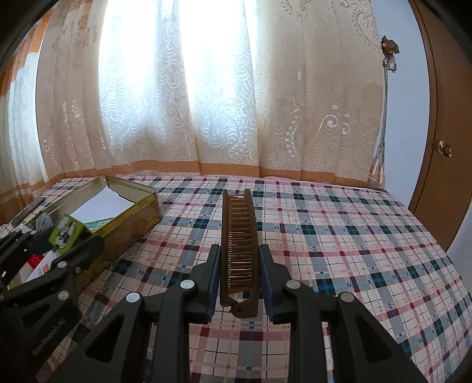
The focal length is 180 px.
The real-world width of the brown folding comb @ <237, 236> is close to 2.5 cm.
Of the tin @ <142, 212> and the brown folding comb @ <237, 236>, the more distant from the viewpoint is the tin.
